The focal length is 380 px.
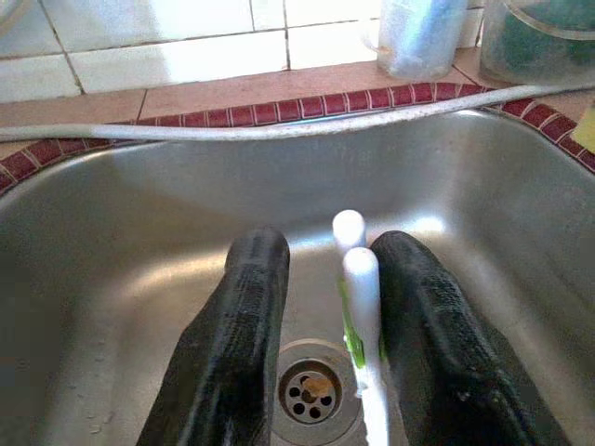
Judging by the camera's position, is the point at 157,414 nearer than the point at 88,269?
Yes

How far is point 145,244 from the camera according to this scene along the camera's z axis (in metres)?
0.34

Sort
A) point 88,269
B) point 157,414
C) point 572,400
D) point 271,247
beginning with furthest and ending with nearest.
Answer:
point 88,269 → point 572,400 → point 271,247 → point 157,414

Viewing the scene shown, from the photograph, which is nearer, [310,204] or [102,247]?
[102,247]

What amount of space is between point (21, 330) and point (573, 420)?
38.8 cm

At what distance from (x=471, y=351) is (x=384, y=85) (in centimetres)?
30.3

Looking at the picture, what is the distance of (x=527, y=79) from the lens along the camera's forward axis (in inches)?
11.26

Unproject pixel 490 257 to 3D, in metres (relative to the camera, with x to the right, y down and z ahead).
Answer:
(0.174, 0.034, 0.340)

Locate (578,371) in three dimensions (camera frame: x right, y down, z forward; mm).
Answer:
(200, 108, 266)

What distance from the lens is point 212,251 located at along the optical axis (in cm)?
36.7

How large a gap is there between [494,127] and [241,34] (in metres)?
0.23

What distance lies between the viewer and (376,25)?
1.105 feet

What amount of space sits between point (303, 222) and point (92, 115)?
206 mm

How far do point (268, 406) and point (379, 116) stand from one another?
0.855ft

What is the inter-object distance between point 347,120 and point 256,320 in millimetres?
247

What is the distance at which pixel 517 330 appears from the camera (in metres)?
0.31

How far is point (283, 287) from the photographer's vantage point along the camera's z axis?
0.08m

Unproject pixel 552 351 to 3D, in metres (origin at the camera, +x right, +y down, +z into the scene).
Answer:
(0.195, 0.101, 0.285)

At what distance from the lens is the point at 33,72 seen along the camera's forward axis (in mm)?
317

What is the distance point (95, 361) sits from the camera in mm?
302

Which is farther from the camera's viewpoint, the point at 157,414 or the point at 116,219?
the point at 116,219

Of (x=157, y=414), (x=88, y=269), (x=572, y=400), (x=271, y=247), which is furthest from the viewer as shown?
(x=88, y=269)

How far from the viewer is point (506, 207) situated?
31.2 centimetres
